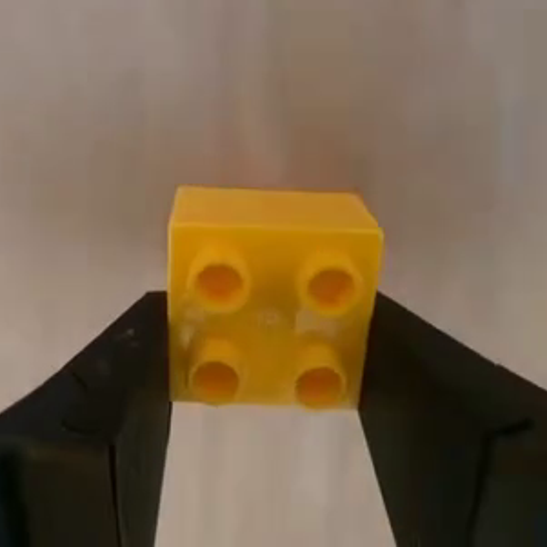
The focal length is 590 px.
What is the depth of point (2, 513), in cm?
3.7
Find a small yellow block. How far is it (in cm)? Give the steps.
Location: (273, 249)
Opposite edges: (168, 294), (374, 302)
Span in the image = √((374 − 168)² + (302 − 294)²) = 206 px
True span ≈ 3.2 cm
Depth = focal length × true span / span in the image = 590 × 3.2 / 206 = 9.2 cm
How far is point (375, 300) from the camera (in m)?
0.099
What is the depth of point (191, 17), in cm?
10.7
